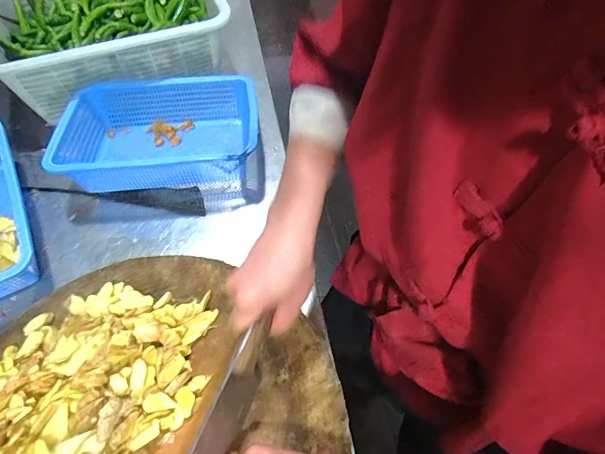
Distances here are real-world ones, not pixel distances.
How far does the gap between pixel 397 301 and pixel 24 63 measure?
0.659 meters

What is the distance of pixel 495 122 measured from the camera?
0.683 ft

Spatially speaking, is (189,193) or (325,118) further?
(189,193)

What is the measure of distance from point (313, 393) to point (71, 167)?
17.54 inches

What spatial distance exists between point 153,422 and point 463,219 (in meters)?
0.348

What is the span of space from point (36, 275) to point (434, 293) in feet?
1.763

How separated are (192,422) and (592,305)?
37.1cm

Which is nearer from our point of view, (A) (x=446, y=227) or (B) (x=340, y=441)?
(A) (x=446, y=227)

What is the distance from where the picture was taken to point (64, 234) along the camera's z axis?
581 mm

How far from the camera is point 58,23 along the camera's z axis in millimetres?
704

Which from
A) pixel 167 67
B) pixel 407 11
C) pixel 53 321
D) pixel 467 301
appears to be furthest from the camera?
pixel 167 67

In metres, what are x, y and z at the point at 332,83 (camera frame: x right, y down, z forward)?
(0.029, -0.136, 0.355)

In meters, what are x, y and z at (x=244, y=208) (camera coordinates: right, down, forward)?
(-0.097, -0.031, 0.623)

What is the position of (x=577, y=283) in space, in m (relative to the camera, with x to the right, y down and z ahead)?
(0.136, 0.028, 0.186)

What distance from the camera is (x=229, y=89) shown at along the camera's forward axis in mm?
685

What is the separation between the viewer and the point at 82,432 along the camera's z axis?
1.164 feet

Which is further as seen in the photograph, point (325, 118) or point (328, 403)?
point (328, 403)

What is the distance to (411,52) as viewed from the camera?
0.252 metres

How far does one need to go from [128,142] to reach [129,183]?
12.3cm

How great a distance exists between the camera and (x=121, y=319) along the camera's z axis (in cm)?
43.1

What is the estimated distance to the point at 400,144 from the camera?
0.289 meters

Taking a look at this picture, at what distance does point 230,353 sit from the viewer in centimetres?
43.2

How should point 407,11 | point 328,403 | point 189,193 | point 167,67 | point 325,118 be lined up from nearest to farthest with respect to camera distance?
1. point 407,11
2. point 325,118
3. point 328,403
4. point 189,193
5. point 167,67
